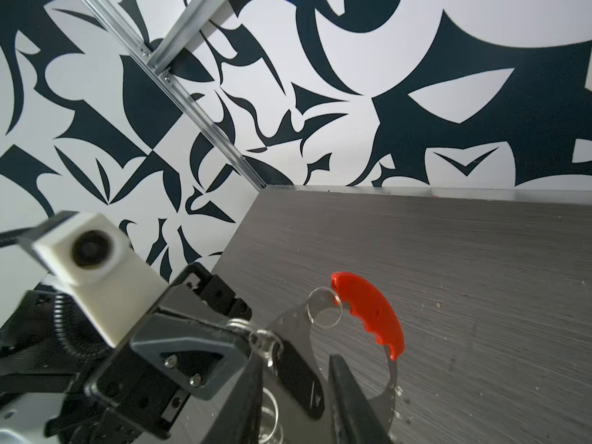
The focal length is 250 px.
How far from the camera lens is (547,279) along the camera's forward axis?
0.293 meters

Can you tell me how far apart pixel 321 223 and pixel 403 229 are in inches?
7.20

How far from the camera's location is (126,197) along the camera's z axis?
612 millimetres

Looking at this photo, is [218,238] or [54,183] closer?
[54,183]

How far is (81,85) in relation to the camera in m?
0.535

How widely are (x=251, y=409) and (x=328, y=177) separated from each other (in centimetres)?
58.6

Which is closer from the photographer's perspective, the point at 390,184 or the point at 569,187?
the point at 569,187

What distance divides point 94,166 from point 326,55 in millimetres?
549

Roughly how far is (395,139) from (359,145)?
7.6cm

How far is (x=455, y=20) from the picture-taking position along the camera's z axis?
0.274 m

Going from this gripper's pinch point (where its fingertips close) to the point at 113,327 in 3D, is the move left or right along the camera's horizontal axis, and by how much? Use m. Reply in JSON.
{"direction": "left", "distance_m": 0.120}

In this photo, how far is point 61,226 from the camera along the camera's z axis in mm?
139

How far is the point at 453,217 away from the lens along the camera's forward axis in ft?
1.305

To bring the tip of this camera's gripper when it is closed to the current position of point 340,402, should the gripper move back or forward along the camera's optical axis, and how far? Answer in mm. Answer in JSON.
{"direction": "back", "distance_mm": 26}

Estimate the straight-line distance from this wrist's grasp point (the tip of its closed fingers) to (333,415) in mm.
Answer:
20

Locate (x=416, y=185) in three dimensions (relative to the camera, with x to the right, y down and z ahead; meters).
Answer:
(0.239, -0.068, 0.494)

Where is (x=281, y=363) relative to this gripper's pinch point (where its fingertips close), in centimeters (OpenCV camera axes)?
(-0.7, 1.7, 3.3)

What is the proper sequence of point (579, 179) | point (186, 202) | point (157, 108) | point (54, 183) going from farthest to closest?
1. point (186, 202)
2. point (157, 108)
3. point (54, 183)
4. point (579, 179)

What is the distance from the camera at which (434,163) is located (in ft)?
1.419

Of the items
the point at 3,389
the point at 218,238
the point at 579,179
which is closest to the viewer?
the point at 3,389

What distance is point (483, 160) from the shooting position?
381 millimetres

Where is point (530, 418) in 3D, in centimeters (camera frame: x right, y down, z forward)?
(23.2, 18.1, 24.2)

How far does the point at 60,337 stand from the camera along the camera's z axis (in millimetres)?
181

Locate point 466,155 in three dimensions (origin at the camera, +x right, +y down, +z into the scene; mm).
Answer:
(268, -97, 391)

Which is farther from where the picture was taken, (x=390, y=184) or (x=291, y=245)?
(x=291, y=245)

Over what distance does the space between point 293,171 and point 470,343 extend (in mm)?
527

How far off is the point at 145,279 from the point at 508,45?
0.411m
